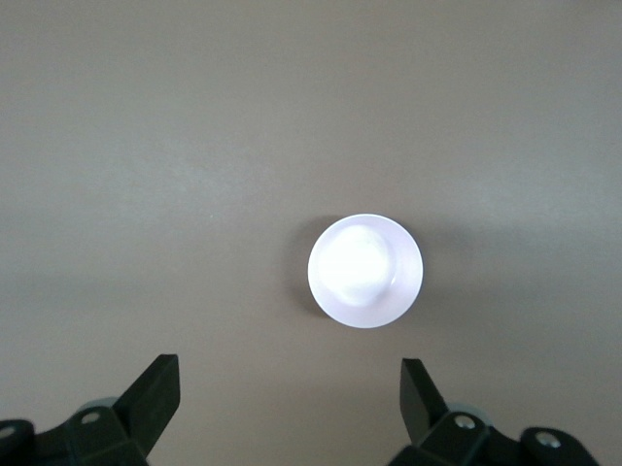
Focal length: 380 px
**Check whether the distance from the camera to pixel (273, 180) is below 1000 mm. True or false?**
True.

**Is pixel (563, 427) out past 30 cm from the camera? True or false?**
True.

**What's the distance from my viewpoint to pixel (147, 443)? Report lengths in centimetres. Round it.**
The depth is 12 cm.

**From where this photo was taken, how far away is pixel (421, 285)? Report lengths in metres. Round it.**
That's 0.44 m.

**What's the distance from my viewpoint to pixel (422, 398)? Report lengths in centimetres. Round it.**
It's about 12 cm away.

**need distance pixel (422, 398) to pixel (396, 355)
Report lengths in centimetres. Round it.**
About 34 cm apart.

